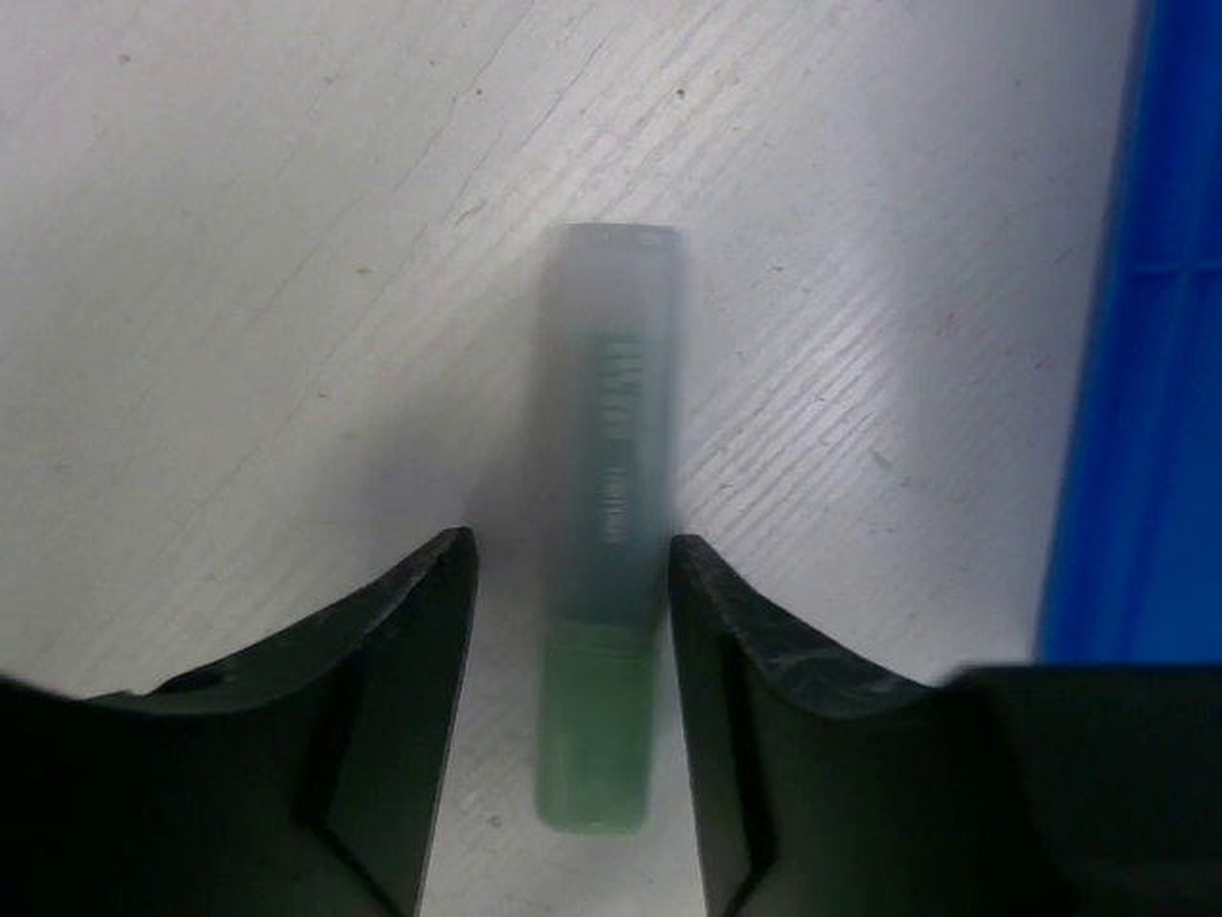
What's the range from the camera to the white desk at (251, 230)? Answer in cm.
13.7
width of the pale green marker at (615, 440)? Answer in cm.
2.6
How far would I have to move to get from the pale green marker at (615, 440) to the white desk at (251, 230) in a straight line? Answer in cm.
7.8
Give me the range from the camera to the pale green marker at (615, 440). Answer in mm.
146
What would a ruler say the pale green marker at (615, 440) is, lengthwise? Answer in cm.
12.5
